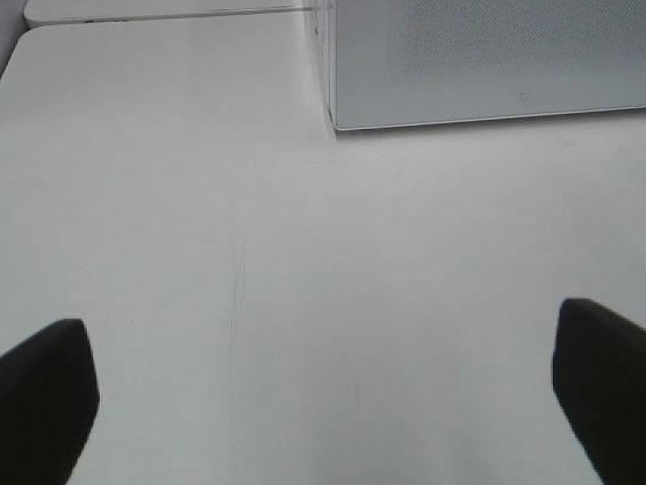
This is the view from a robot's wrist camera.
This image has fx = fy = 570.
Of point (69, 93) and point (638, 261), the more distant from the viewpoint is point (69, 93).
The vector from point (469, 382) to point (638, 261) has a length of 17 cm.
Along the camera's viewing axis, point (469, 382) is 38 cm out.
